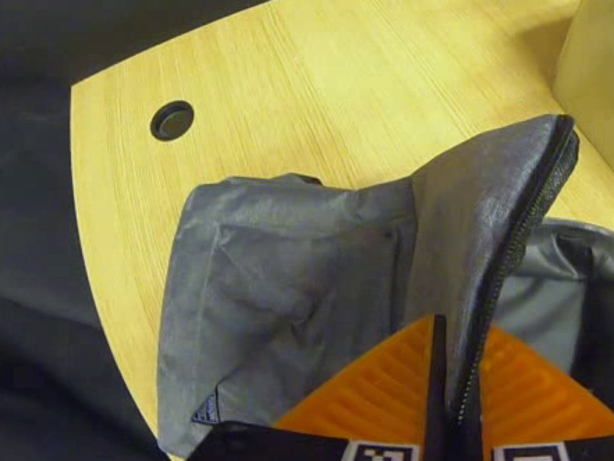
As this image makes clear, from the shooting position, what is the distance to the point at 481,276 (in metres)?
0.12

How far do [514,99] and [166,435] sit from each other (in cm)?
51.2

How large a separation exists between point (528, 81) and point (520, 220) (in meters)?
0.39

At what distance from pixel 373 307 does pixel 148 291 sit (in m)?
0.23

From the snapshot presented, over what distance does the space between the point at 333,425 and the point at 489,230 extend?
78mm

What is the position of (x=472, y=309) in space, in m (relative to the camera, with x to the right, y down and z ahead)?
(0.045, 0.027, 0.119)

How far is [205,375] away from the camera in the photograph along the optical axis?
0.35 m

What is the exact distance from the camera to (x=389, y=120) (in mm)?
436

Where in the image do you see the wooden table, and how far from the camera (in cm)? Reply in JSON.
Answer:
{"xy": [393, 49], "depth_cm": 46.6}

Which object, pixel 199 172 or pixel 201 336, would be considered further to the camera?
pixel 199 172

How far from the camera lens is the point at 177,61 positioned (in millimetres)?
526

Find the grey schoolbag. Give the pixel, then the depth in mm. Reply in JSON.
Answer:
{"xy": [295, 286], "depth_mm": 363}

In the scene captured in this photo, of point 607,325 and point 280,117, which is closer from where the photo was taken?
point 607,325

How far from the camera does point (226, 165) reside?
45.7 cm

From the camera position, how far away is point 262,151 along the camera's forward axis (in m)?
0.45

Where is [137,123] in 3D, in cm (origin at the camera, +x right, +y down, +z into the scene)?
(-21.4, -13.2, 50.4)

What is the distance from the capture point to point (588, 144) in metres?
0.38

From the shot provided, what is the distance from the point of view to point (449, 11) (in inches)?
18.52

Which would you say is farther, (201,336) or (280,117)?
(280,117)
